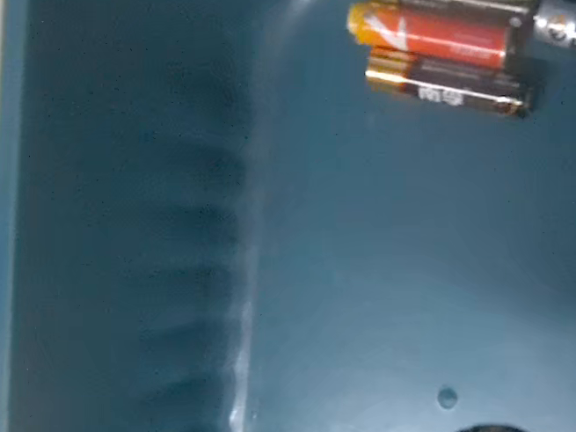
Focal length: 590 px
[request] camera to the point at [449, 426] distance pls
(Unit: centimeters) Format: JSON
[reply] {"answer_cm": 15.8}
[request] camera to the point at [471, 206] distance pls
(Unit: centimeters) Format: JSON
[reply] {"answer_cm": 15.5}
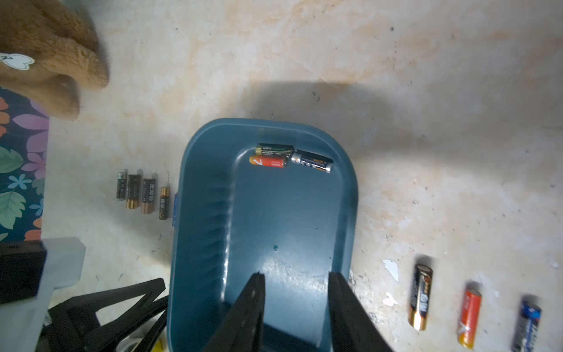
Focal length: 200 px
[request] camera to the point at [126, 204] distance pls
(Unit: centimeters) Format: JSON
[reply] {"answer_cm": 29.8}
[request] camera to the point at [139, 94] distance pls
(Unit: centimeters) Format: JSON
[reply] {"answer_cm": 30.2}
